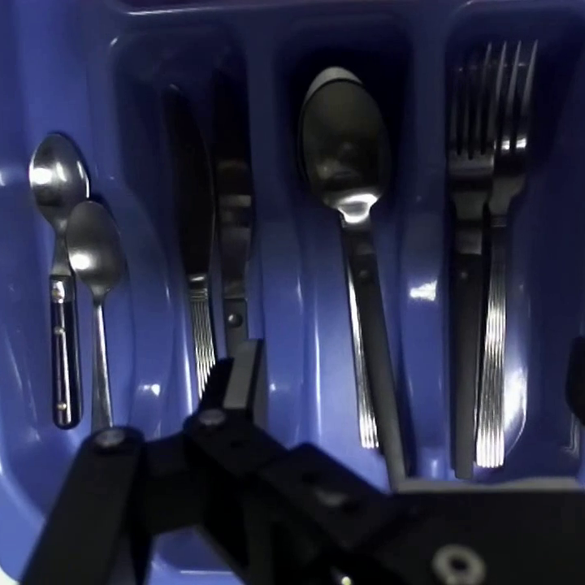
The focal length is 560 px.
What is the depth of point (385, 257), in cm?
27.1
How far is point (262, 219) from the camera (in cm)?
26.7
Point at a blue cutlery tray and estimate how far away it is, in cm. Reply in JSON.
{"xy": [53, 66], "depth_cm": 27.6}
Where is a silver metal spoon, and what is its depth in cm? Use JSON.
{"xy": [60, 185], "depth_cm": 27.4}
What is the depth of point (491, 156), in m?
0.258
